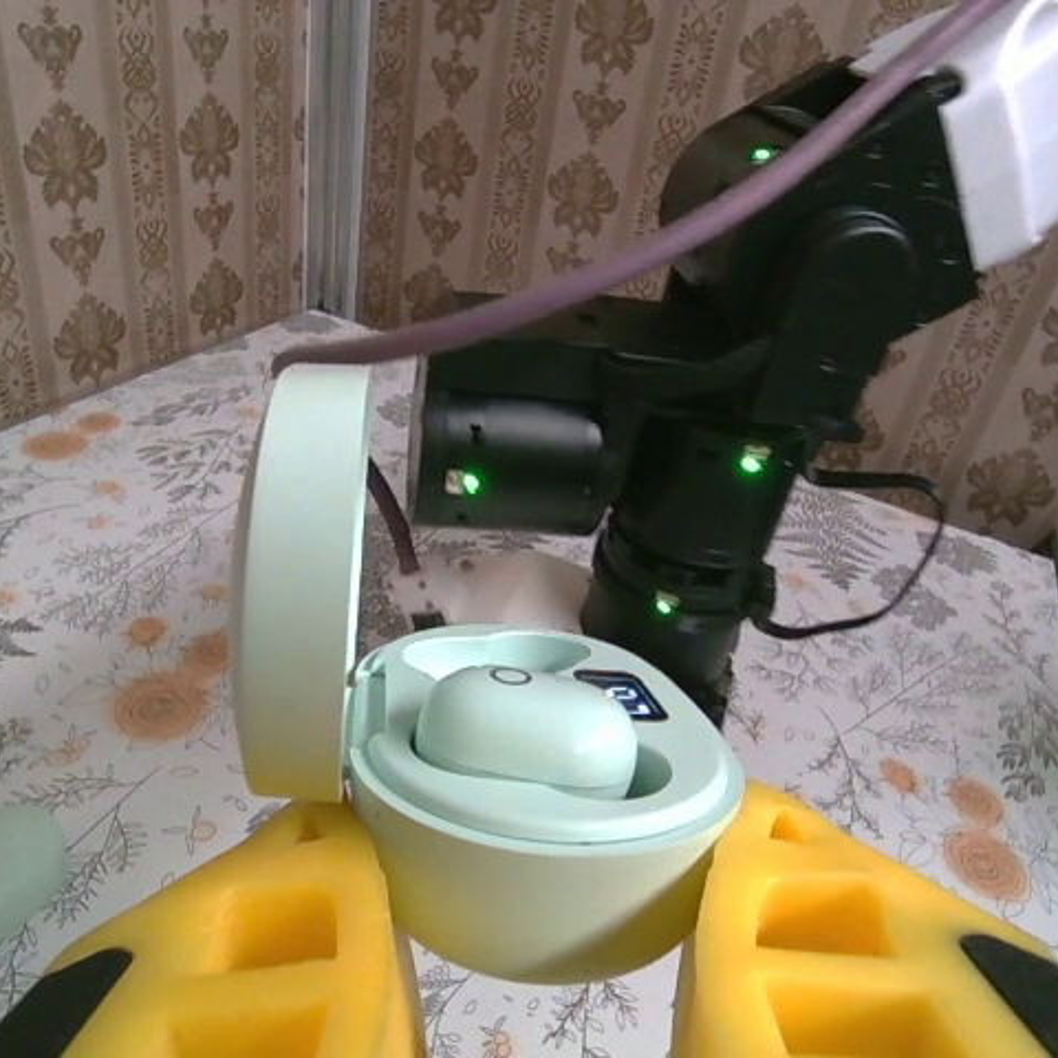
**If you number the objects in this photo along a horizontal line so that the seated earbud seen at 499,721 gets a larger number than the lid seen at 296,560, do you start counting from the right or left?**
left

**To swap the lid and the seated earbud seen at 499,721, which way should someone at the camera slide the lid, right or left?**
right

